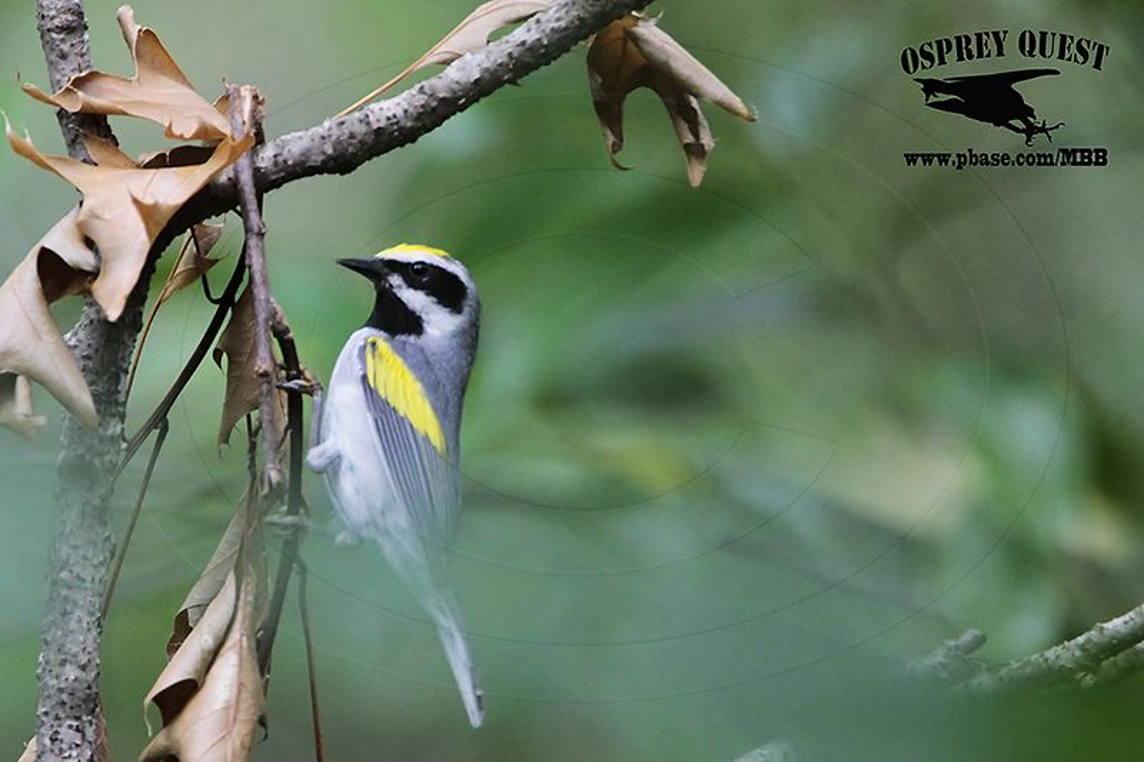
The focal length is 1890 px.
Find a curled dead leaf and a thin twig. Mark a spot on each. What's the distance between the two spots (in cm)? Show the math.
Curled dead leaf: pixel (218, 666), depth ≈ 38.2 cm
Thin twig: pixel (259, 282), depth ≈ 36.8 cm
Difference across the image ≈ 7.8 cm
Depth difference = 38.2 − 36.8 = 1.4 cm
Total distance = √(difference across the image² + depth difference²) = √(7.8² + 1.4²) = 7.9 cm
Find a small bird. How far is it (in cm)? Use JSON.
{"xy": [405, 428], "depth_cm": 46.7}
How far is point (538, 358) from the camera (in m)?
0.547
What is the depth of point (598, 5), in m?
0.403
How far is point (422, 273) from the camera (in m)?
0.454
